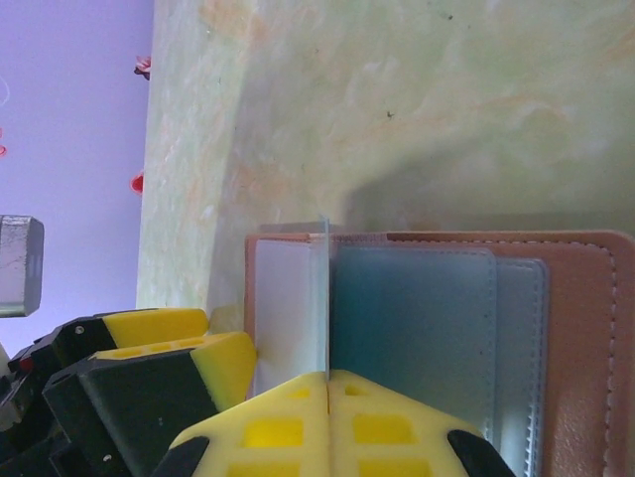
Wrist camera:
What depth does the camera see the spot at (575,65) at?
about 76 millimetres
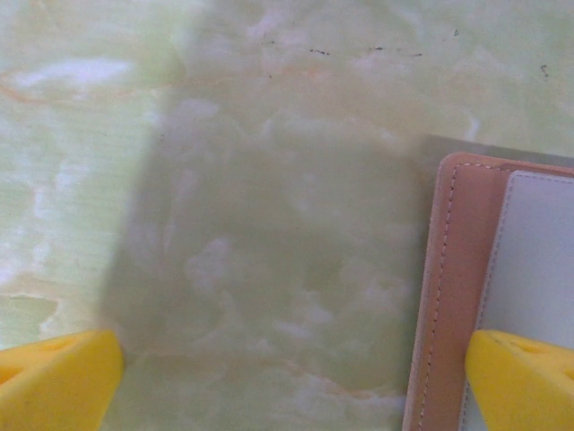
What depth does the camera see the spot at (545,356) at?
about 71 millimetres
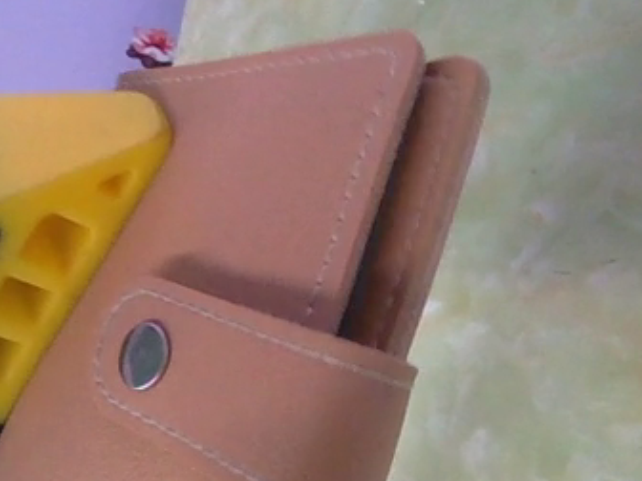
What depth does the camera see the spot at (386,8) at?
about 367 millimetres
